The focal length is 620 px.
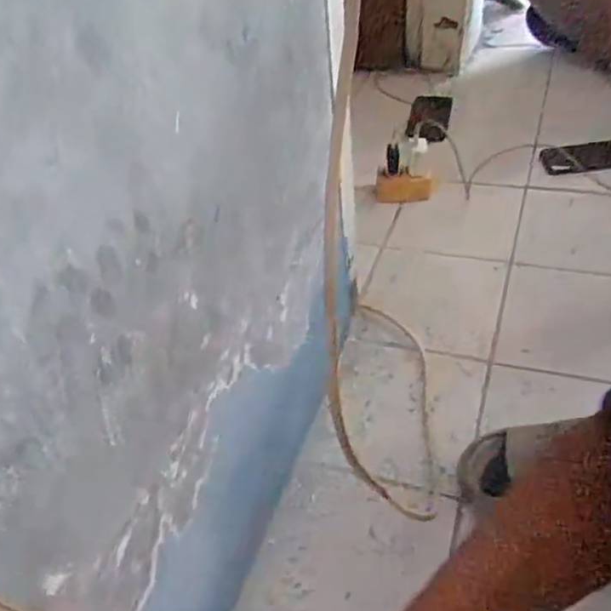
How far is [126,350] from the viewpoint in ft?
1.183

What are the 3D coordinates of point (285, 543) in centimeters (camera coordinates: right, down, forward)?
(-2.1, 25.8, 66.7)

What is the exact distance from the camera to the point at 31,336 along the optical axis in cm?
29.2

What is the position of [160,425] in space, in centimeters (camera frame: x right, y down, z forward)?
(-9.7, 8.0, 41.6)

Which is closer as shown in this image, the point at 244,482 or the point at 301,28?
the point at 301,28

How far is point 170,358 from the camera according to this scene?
41.1 centimetres

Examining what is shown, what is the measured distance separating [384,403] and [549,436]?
0.203 m

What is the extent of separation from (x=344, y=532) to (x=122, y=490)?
1.134 feet

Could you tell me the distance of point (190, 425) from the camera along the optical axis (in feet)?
1.508

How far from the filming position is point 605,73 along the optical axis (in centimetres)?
116.2

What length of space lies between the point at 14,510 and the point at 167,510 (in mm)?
153

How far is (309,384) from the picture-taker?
30.41 inches

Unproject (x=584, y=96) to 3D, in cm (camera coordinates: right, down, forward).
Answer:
(53.1, -39.8, 116.1)

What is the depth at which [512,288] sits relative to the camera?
2.981 ft

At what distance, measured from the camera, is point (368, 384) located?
793 millimetres

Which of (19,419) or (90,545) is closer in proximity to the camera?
(19,419)

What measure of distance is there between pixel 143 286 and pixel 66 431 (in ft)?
0.303

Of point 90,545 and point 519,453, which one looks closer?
point 90,545

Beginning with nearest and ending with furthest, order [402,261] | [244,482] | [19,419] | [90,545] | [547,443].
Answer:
[19,419] → [90,545] → [547,443] → [244,482] → [402,261]

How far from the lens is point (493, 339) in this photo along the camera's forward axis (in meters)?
0.838

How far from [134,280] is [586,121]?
107.5 centimetres

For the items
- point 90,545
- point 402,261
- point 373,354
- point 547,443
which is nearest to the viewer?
point 90,545
